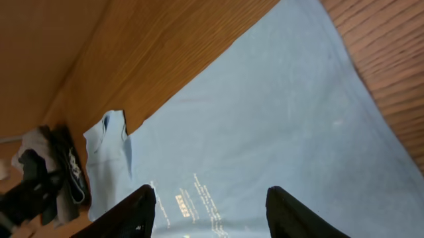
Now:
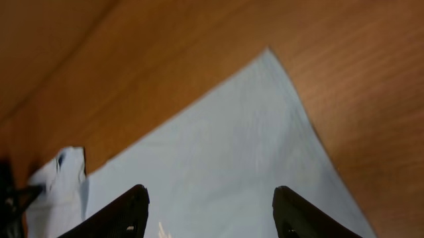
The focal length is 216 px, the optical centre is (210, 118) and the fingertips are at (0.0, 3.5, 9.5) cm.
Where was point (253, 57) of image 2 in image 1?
out of view
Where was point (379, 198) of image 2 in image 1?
out of view
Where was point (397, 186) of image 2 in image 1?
out of view
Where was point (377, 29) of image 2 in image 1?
out of view
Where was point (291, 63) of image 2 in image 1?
out of view
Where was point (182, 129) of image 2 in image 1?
[211, 83]
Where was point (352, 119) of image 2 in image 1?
[406, 52]
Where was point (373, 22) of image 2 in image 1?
out of view
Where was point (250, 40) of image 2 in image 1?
out of view
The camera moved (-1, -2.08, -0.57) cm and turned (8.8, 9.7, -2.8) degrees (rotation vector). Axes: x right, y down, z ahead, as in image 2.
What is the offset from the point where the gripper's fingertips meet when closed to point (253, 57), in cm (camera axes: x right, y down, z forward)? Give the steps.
In image 1: out of view, so can't triangulate
Estimated depth ≈ 27.7 cm
Right of the camera = (x - centre x) · depth / focal length = (253 - 210) · 27.7 / 216 = 5.5 cm
Down from the camera = (y - centre y) · depth / focal length = (57 - 118) · 27.7 / 216 = -7.8 cm
Offset = (right, down, depth) - fingertips = (5.5, -7.8, 27.7) - (0.0, 3.5, 9.5) = (5.5, -11.3, 18.2) cm
Is that point where the fingertips would close? no
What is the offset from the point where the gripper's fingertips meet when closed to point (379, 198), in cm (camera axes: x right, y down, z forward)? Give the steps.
In image 1: out of view, so can't triangulate
Estimated depth ≈ 21.1 cm
Right of the camera ≈ 16.8 cm
Down from the camera ≈ 7.9 cm
Offset = (right, down, depth) - fingertips = (16.8, 7.9, 21.1) - (0.0, 3.5, 9.5) = (16.8, 4.4, 11.6) cm
Is that point where the fingertips would close? no
